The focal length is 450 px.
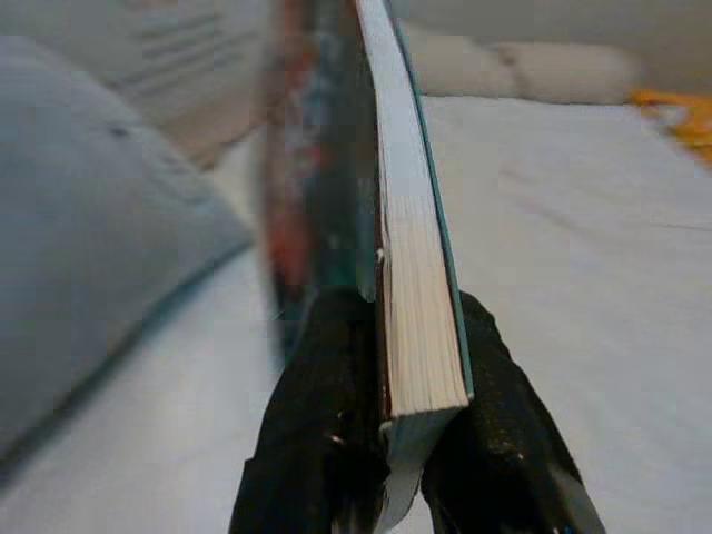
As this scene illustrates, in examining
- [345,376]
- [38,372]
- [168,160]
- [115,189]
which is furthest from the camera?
[168,160]

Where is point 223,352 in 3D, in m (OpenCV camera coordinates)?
(-0.097, 0.065, 0.329)

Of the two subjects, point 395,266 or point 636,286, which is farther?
point 636,286

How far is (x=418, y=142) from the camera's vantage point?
0.267 feet

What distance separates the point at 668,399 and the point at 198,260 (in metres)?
0.39

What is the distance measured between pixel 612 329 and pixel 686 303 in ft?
0.35

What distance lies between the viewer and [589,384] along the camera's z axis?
0.34 metres

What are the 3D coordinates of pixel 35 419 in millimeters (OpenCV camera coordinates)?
(-187, 91, 264)

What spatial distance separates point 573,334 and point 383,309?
377mm

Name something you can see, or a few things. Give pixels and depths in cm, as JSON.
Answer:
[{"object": "book", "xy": [407, 221], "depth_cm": 7.2}]

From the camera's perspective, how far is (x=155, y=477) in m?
0.25

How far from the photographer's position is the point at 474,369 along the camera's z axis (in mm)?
63

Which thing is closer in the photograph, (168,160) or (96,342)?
(96,342)

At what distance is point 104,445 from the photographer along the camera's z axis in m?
0.26

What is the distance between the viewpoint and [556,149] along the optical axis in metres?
0.79

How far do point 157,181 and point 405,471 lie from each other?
12.80 inches

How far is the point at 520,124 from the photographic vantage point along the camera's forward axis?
2.858ft

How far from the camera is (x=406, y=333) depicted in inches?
2.47
